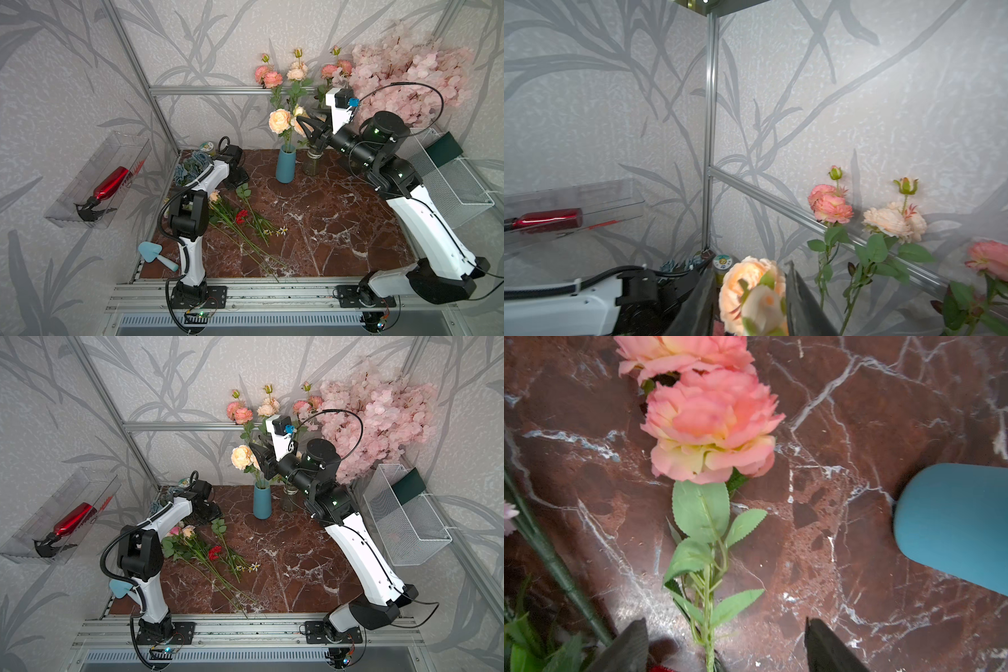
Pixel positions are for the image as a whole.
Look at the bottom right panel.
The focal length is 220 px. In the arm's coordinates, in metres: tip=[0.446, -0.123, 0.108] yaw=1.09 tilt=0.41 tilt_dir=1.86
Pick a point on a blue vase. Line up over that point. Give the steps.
Blue vase: pixel (969, 531)
Going straight down, the gripper lands at: (702, 572)
Error right in the picture ≈ 0.208 m
Error up in the picture ≈ 0.015 m
Picture right, in the arm's axes = (cos(yaw), sin(yaw)) = (cos(1.09), sin(1.09)) = (0.462, 0.887)
Picture up, in the arm's axes = (-sin(yaw), cos(yaw)) = (-0.887, 0.462)
Move = error right × picture right + error up × picture up = 0.208 × (0.462, 0.887) + 0.015 × (-0.887, 0.462) = (0.083, 0.191) m
Target = tip + move = (0.446, -0.123) + (0.083, 0.191) = (0.529, 0.068) m
Length of the move = √(0.083² + 0.191²) = 0.208 m
Lined up to begin with (within 0.02 m)? 0.208 ≥ 0.02, so no
